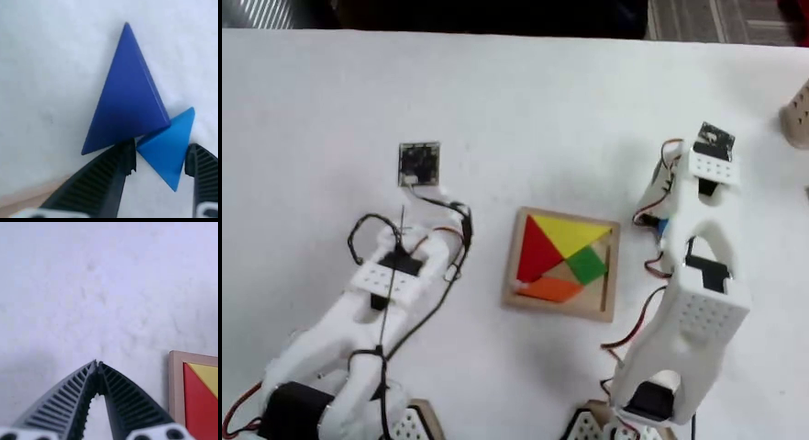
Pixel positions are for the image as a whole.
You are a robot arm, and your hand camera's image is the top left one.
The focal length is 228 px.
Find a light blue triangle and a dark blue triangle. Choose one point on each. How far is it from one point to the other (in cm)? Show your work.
Light blue triangle: at (169, 144), depth ≈ 11.8 cm
Dark blue triangle: at (128, 95), depth ≈ 11.2 cm
Gap across the image ≈ 3.2 cm
Depth gap = 11.8 − 11.2 = 0.6 cm
Straight-line distance = √(gap across the image² + depth gap²) = √(3.2² + 0.6²) = 3.3 cm
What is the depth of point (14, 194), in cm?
15.0
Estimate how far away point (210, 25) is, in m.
0.102
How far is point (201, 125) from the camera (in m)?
0.123
